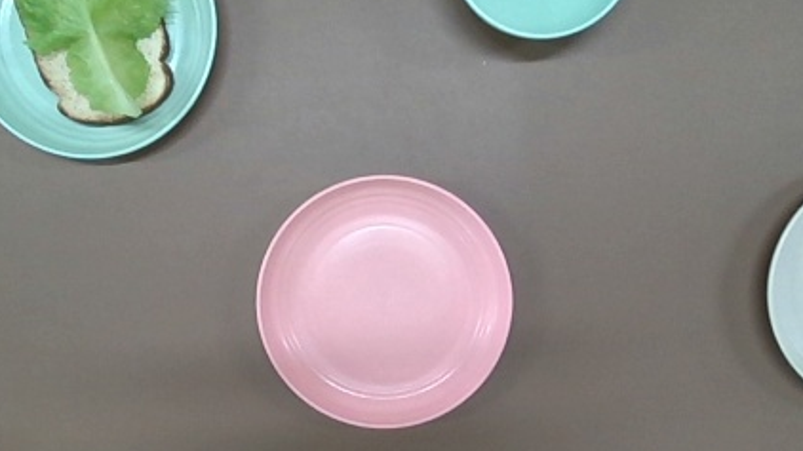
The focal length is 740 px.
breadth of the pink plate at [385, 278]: 19.6 centimetres
